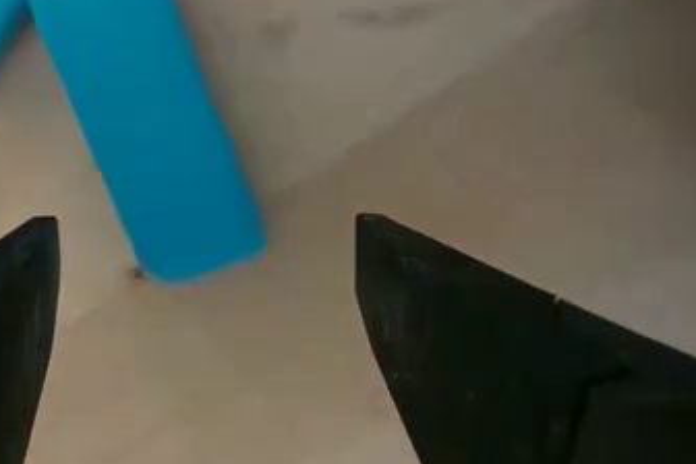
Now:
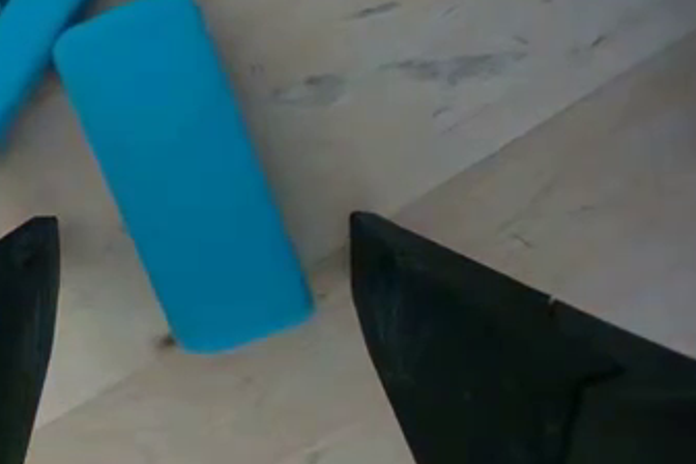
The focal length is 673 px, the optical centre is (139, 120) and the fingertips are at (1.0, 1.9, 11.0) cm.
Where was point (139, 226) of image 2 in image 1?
[108, 162]
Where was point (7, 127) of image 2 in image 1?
out of view
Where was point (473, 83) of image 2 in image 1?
[410, 31]
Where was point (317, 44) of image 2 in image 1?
out of view
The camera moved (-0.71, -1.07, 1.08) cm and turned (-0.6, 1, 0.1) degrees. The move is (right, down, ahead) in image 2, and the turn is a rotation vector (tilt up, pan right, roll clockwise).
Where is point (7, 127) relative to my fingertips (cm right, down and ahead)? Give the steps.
In image 1: out of view, so can't triangulate
Depth ≈ 9.5 cm
Right of the camera = (x − centre x) × depth / focal length = (7 − 139) × 9.5 / 673 = -1.9 cm
Down from the camera = (y − centre y) × depth / focal length = (127 − 120) × 9.5 / 673 = 0.1 cm
From the fingertips = (right, down, depth) − fingertips = (-1.9, 0.1, 9.5) − (1.0, 1.9, 11.0) = (-2.9, -1.8, -1.5) cm
Would closing now pinch that exact spot? no
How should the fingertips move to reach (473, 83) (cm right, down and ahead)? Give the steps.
In image 1: (410, 31)
Lens distortion: small
With the camera's turn undone = (410, 31) rotated by (0.6, -1, -0.1) degrees = (397, 24)
Shift in x = 397 − 473 = -76 px
Pixels from centre = 397 − 139 = 258 px
Depth = (focal length × move right − pixels from centre × move ahead) / shift = (673 × (-0.71) − 258 × 1.08) / (-76) = (-477.83 − 278.64) / (-76) = -756.47 / (-76) = 10.0 cm
Right of the camera = (x − centre x) × depth / focal length = (473 − 139) × 10.0 / 673 = 5.0 cm
Down from the camera = (y − centre y) × depth / focal length = (83 − 120) × 10.0 / 673 = -0.5 cm
From the fingertips = (right, down, depth) − fingertips = (5.0, -0.5, 10.0) − (1.0, 1.9, 11.0) = (4.0, -2.4, -1.0) cm
Would closing now pinch that exact spot? no
